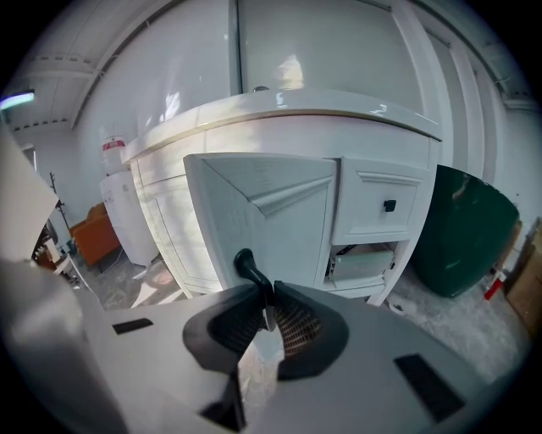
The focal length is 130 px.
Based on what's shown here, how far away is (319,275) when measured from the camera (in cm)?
38.6

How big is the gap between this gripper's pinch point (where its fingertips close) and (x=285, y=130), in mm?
265

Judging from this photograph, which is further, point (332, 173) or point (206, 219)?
point (332, 173)

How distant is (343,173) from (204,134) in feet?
1.061

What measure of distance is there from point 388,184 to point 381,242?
164mm

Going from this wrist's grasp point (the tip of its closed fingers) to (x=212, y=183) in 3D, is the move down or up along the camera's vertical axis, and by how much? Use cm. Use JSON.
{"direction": "up", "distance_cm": 7.7}

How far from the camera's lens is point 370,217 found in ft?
0.910

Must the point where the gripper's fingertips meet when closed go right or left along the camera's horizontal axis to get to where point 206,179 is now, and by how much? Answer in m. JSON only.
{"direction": "left", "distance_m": 0.037}

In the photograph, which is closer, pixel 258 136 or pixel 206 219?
pixel 206 219

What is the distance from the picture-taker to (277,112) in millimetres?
207

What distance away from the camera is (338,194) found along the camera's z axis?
0.274 metres

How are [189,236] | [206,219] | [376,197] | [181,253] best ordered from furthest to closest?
[181,253]
[189,236]
[376,197]
[206,219]

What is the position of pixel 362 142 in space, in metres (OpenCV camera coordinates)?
(0.193, -0.161, 0.217)

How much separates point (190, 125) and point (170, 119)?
0.218ft

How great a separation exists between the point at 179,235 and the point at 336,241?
1.584ft

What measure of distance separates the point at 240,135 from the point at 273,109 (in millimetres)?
86

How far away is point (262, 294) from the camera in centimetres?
9.8

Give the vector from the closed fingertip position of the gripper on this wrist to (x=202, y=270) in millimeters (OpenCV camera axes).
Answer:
(-253, 147, 327)

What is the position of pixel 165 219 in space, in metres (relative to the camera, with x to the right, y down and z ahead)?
(-0.353, 0.003, 0.358)

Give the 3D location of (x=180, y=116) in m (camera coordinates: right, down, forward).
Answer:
(-0.202, -0.228, 0.206)

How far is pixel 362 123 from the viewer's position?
199mm

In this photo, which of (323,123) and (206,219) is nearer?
(206,219)

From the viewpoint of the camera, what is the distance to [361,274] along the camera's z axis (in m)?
0.390

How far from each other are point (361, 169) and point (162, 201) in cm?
55.2

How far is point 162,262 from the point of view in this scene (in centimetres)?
92.3

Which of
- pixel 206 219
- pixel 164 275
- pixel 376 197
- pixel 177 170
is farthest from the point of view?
pixel 164 275

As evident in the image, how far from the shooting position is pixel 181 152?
0.266 metres
